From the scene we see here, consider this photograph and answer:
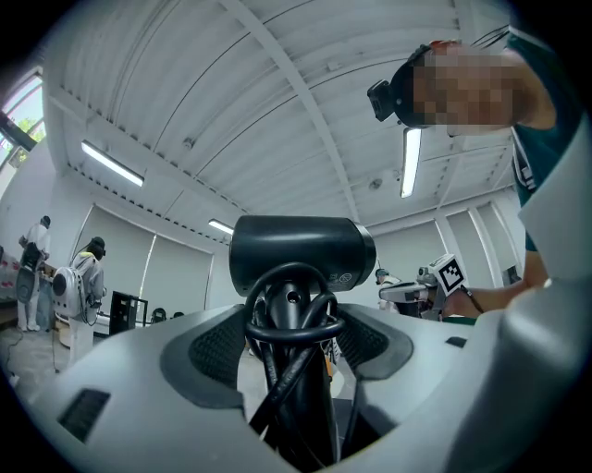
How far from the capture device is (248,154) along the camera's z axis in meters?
1.668

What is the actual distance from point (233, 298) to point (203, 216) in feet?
10.129

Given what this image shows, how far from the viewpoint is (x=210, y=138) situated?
4.467 feet

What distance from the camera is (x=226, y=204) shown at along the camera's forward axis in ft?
8.057

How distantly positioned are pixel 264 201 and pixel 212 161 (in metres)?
1.178

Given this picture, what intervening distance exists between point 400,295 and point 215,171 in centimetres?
243.1

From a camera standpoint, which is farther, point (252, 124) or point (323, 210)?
point (323, 210)

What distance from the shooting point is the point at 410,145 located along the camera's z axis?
1171mm

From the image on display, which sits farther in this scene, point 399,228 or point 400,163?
point 399,228

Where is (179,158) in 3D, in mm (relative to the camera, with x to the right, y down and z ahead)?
(-1674, -1138, 1520)

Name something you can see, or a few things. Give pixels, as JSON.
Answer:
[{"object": "hair dryer", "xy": [301, 254]}]

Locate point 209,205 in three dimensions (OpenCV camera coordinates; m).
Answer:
(-1.785, -0.649, 2.600)

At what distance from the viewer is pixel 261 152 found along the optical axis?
1.663 meters

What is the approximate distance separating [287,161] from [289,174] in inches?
9.42

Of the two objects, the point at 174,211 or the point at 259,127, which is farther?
the point at 174,211

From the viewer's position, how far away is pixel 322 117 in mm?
1095

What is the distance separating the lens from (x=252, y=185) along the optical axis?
2.191m

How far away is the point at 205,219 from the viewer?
10.090 ft
